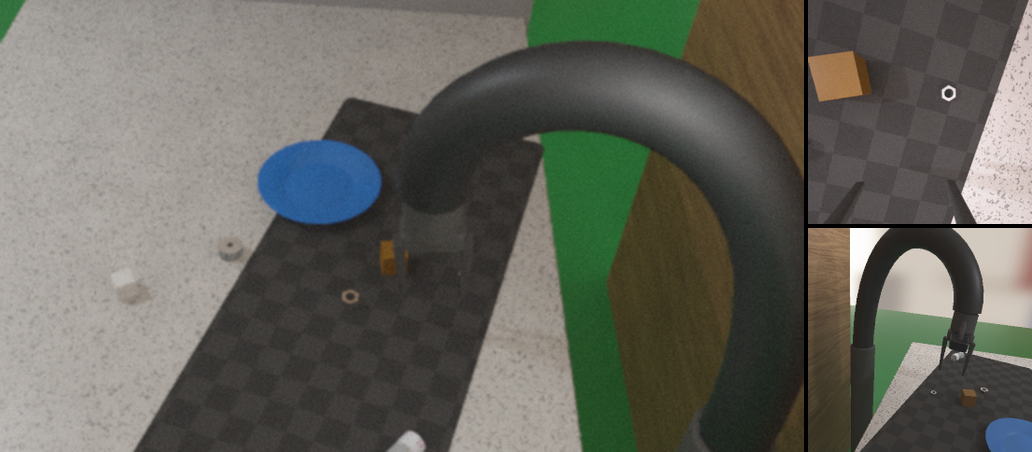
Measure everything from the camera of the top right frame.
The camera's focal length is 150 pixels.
### Do you need to move left to be aligned with the nut at (x=952, y=95)?
[A] Yes [B] No
[B] No

### right shift needed to reach the block?
[A] Yes [B] No
[B] No

### fingertips to the nut at (x=952, y=95), forward component along the approach axis only (cm)? A rough figure will do.
4 cm

